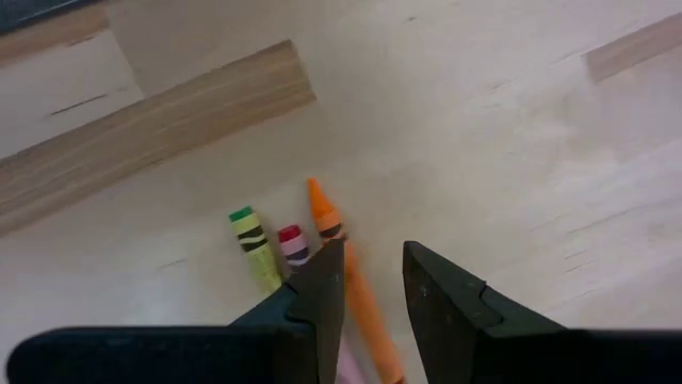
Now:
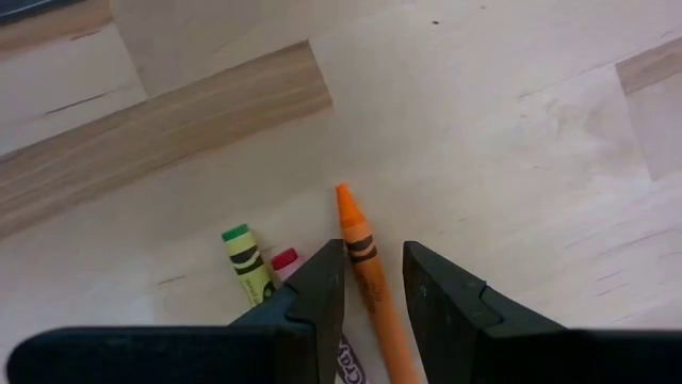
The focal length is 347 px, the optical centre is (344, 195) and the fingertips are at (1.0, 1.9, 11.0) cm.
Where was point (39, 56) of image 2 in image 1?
[41, 61]
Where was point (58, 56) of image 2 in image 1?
[58, 61]
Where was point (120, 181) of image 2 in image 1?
[124, 174]
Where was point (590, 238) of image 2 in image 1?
[559, 219]
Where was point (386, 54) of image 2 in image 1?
[365, 50]
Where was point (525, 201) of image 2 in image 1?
[497, 186]
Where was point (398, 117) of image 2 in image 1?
[377, 110]
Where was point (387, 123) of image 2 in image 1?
[367, 115]
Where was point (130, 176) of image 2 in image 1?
[133, 169]
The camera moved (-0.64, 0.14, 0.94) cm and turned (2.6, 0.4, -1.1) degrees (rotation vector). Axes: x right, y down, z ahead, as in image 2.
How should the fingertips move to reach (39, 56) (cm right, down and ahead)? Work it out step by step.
Same point in image 1: (41, 61)
Lens distortion: small, but the shift is too small to rely on once the turn is undone
Depth by eye ≈ 10.2 cm
Right of the camera ≈ -9.1 cm
Down from the camera ≈ -4.2 cm
Offset = (right, down, depth) - fingertips = (-9.1, -4.2, 10.2) - (1.0, 1.9, 11.0) = (-10.1, -6.1, -0.8) cm
If I closed now, would that point be between the fingertips? no
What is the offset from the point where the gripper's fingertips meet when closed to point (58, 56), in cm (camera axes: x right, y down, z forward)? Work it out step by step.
Same point in image 1: (58, 61)
Lens distortion: small
Corrected for the turn = (58, 61) rotated by (-2.6, -0.4, 1.1) degrees = (61, 73)
Parallax in y = 73 - 56 = 17 px
Pixels from centre = 73 - 195 = -122 px
Depth = (focal length * move down - pixels from centre * move ahead) / parallax = (347 * 0.14 - (-122) * 0.94) / 17 = (48.58 - (-114.68)) / 17 = 163.26 / 17 = 9.6 cm
Right of the camera = (x - centre x) * depth / focal length = (58 - 344) * 9.6 / 347 = -7.9 cm
Down from the camera = (y - centre y) * depth / focal length = (56 - 195) * 9.6 / 347 = -3.8 cm
Offset = (right, down, depth) - fingertips = (-7.9, -3.8, 9.6) - (1.0, 1.9, 11.0) = (-8.9, -5.7, -1.4) cm
If I closed now, would that point be between the fingertips? no
